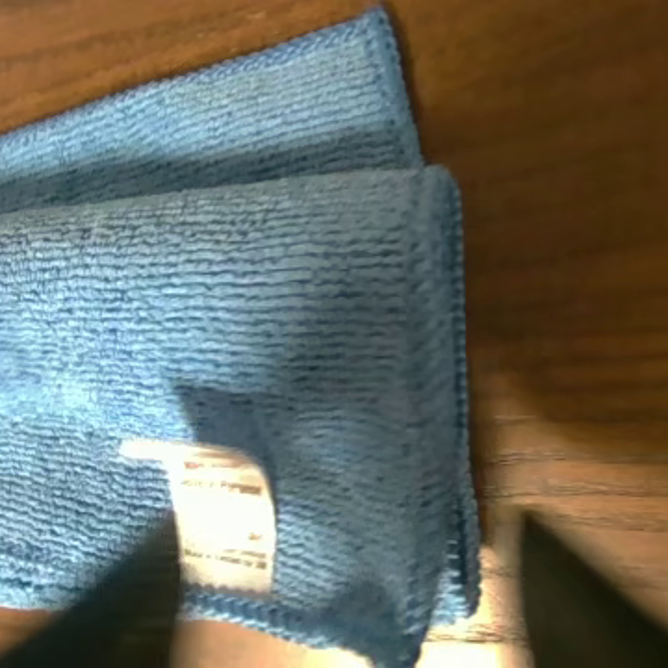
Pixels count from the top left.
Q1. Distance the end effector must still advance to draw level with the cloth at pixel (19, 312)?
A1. Approx. 37 mm

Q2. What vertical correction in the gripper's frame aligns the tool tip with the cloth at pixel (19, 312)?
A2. Up 25 mm

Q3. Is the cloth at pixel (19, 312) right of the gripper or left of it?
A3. Left

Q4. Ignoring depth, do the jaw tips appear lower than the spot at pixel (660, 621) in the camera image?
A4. No

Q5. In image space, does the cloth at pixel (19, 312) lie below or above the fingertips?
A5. Above

